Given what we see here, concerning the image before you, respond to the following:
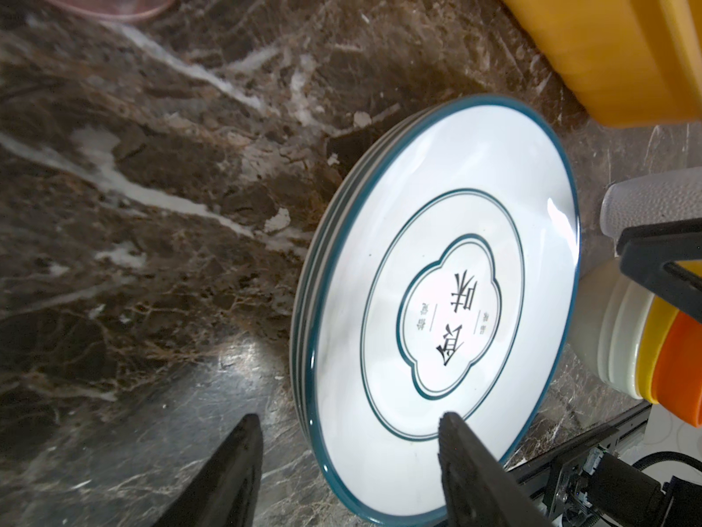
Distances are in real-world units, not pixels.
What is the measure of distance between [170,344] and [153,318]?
0.01 m

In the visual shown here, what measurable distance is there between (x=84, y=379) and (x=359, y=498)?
112 millimetres

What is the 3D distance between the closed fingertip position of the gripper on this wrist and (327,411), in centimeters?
2.1

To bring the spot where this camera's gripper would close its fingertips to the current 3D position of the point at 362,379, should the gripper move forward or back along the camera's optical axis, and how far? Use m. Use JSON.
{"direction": "forward", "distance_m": 0.041}

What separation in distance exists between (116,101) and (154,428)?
0.353ft

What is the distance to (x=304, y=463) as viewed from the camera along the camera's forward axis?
6.00 inches

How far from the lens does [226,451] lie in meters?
0.08

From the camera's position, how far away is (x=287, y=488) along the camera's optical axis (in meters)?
0.15

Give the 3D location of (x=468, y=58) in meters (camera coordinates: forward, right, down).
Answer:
(0.165, 0.065, -0.107)

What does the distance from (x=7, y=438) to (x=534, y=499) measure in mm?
433

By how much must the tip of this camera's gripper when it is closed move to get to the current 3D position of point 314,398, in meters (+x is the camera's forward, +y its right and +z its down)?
(0.009, -0.011, -0.007)

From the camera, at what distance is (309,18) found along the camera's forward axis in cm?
11.7

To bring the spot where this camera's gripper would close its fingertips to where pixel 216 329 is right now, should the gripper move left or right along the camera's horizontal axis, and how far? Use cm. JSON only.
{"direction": "left", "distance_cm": 5.2}

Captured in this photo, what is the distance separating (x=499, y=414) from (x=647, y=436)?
2.080ft

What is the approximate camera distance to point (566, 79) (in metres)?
0.20

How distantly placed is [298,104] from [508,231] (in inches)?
5.45

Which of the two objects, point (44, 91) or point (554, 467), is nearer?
point (44, 91)

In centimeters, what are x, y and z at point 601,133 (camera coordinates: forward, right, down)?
(26.6, 22.4, -10.9)

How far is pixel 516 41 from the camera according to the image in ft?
0.60

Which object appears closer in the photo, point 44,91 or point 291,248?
point 44,91

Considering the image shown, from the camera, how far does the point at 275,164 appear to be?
0.390 feet

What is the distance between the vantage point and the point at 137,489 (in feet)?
0.37

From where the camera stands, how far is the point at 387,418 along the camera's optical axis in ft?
0.49

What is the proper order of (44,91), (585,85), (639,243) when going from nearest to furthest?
(44,91) < (639,243) < (585,85)

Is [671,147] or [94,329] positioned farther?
[671,147]

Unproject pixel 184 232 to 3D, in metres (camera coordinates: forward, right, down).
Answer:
(0.106, -0.060, -0.010)

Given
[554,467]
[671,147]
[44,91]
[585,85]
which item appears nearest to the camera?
[44,91]
